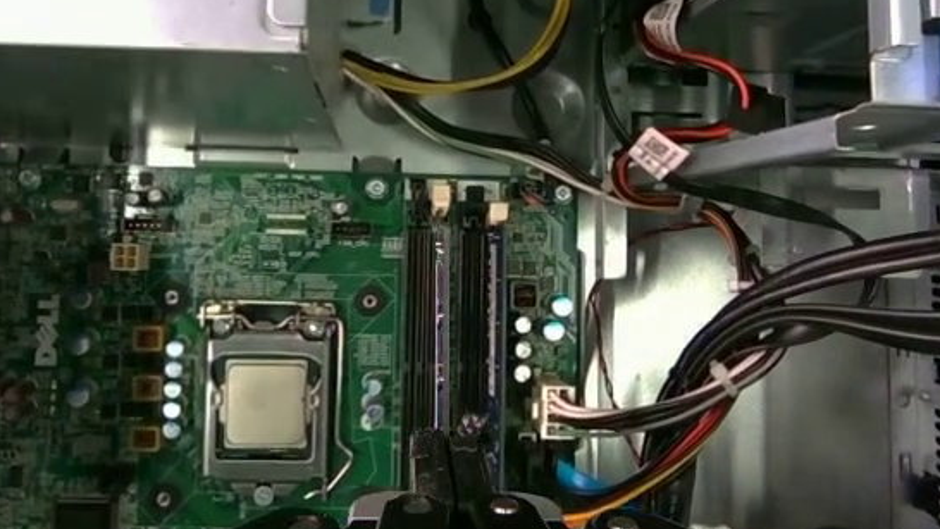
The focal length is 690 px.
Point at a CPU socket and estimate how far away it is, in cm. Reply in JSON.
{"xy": [272, 354], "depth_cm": 25.5}
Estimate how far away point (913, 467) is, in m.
0.279
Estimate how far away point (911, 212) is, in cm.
23.2
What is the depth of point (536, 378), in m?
0.251
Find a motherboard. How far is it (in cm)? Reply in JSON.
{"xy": [214, 347], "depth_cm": 25.3}
